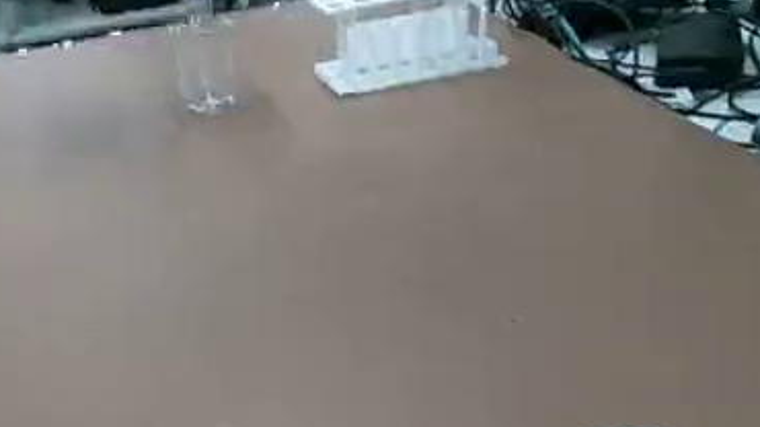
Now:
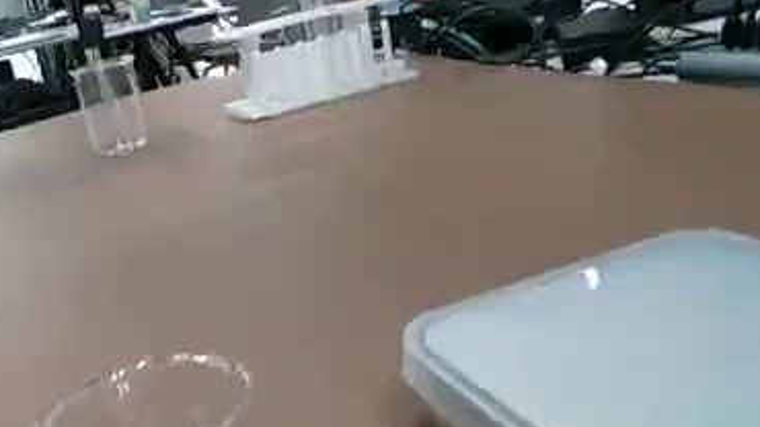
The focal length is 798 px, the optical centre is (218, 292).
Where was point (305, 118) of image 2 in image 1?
[387, 101]
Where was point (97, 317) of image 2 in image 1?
[170, 347]
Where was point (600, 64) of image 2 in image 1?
[687, 96]
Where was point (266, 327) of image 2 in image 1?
[305, 400]
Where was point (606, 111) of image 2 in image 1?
[668, 178]
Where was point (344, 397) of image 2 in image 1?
out of view
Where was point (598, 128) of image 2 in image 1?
[652, 202]
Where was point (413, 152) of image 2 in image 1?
[476, 189]
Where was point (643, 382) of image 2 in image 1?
out of view
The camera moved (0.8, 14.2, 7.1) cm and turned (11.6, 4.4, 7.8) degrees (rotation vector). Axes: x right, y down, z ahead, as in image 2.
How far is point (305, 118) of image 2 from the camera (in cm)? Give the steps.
Same point in image 1: (387, 101)
Lens distortion: small
Corrected for the turn = (387, 101) rotated by (-11.6, -4.4, -7.8) degrees = (304, 251)
Parallax in y = 251 − 118 = 133 px
Pixels from centre = 251 − 292 = -41 px
Depth = (focal length × move down − pixels from centre × move ahead) ÷ parallax = (798 × 14.2 − (-41) × 7.1) ÷ 133 = (11331.6 − (-291.1)) ÷ 133 = 11622.7 ÷ 133 = 87.4 cm
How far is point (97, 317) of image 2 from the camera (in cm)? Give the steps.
Same point in image 1: (170, 347)
Lens distortion: small
Corrected for the turn = (170, 347) rotated by (-11.6, -4.4, -7.8) degrees = (125, 525)
Parallax in y = 525 − 317 = 208 px
Pixels from centre = 525 − 292 = 233 px
Depth = (focal length × move down − pixels from centre × move ahead) ÷ parallax = (798 × 14.2 − 233 × 7.1) ÷ 208 = (11331.6 − 1654.3) ÷ 208 = 9677.3 ÷ 208 = 46.5 cm
